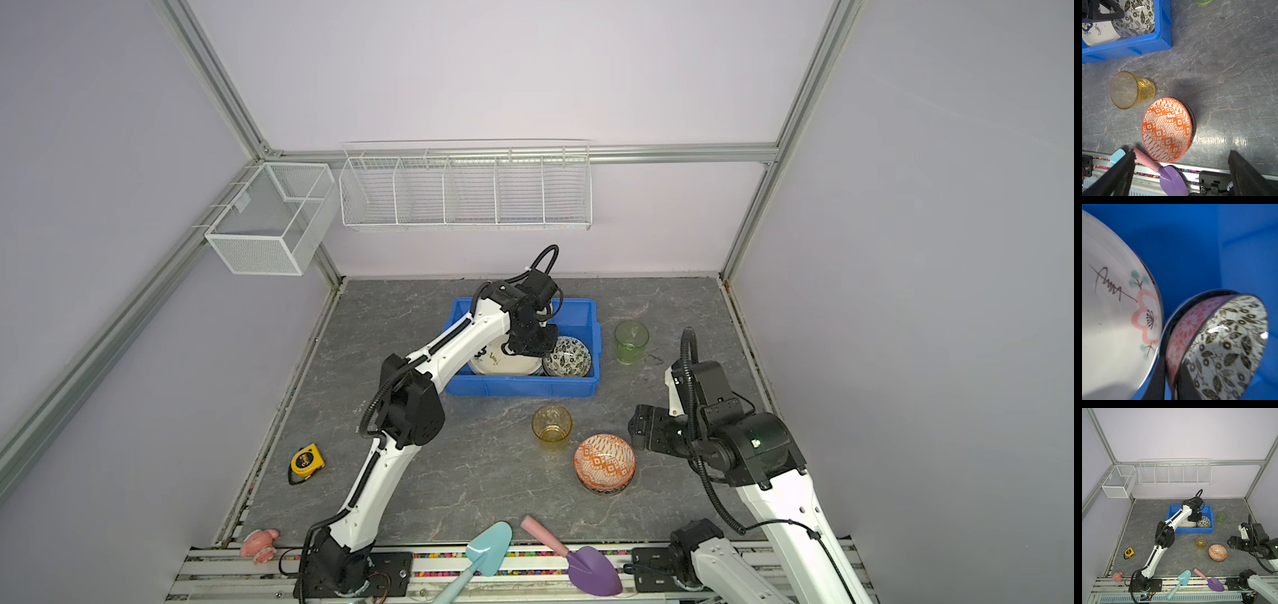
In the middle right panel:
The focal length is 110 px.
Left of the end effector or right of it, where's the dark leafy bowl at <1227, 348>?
right
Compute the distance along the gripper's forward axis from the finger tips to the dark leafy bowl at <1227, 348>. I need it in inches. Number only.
1.4
